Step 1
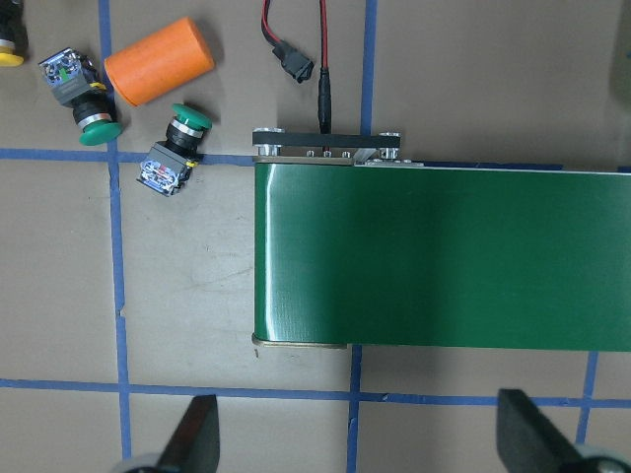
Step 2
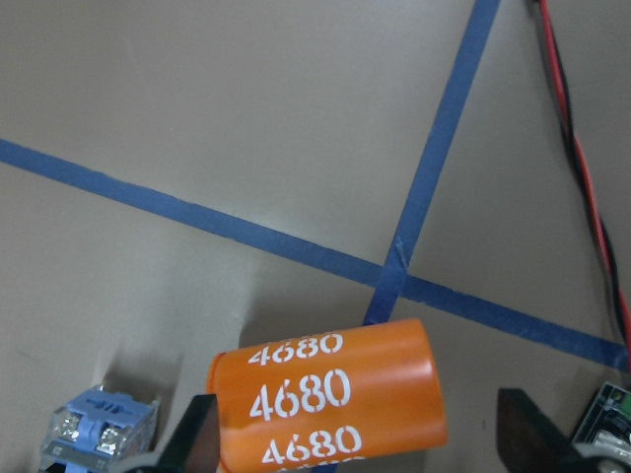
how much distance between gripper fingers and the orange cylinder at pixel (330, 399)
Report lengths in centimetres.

1.2 centimeters

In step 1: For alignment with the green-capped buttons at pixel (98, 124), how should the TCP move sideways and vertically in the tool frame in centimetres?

left 20.7 centimeters and up 13.0 centimeters

